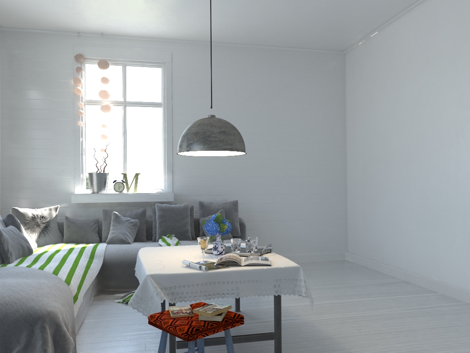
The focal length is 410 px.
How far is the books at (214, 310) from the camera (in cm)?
234.8
